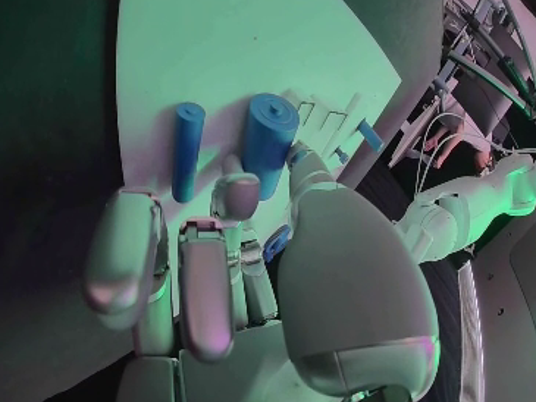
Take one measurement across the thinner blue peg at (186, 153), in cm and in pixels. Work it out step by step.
Physical span ≈ 4.8 cm
Opposite edges: (184, 203), (190, 103)
Span in the image = sqrt((190 - 184)^2 + (203 - 103)^2) = 100 px
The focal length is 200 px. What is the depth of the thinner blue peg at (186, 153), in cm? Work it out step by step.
Distance from the camera = focal length * physical span / span in the image = 200 * 4.8 / 100 = 9.6 cm
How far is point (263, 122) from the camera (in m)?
0.104
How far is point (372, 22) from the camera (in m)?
0.134
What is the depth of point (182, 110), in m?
0.080
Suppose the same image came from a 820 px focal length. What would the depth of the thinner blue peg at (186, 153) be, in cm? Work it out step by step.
Distance from the camera = focal length * physical span / span in the image = 820 * 4.8 / 100 = 39.4 cm
